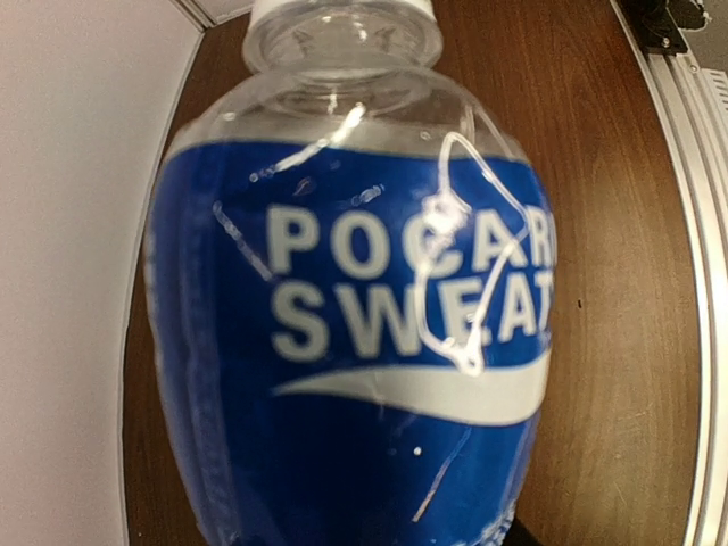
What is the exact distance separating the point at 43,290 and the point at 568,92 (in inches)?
27.01

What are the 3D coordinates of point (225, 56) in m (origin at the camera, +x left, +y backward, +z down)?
(0.258, -0.554, -0.398)

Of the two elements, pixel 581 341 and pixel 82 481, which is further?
pixel 82 481

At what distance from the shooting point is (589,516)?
0.870ft

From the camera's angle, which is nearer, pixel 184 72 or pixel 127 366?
pixel 127 366

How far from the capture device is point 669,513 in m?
0.24

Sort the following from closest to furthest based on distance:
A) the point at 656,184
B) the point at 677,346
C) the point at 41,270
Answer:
1. the point at 677,346
2. the point at 656,184
3. the point at 41,270

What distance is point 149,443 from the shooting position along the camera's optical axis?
0.43 metres

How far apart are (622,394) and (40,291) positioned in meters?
0.66

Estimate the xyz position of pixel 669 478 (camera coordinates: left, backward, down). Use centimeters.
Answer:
(-27.1, -24.7, 17.7)

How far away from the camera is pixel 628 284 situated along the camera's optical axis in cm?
30.0

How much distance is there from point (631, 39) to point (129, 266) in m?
0.78

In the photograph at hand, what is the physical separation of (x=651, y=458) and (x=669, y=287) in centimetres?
15.9

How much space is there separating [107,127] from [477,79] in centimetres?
53.4

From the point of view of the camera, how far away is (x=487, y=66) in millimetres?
393

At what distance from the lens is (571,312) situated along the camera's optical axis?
1.027ft

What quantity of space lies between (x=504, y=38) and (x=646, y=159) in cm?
23.1

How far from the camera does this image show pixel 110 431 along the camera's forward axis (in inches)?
17.78

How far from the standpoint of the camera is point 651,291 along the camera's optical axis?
0.954 feet

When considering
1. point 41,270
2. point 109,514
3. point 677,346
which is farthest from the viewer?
point 109,514

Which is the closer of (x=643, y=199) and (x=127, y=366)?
(x=643, y=199)

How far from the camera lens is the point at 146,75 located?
20.25 inches

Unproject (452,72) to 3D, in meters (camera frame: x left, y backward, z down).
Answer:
(-0.094, -0.405, -0.255)
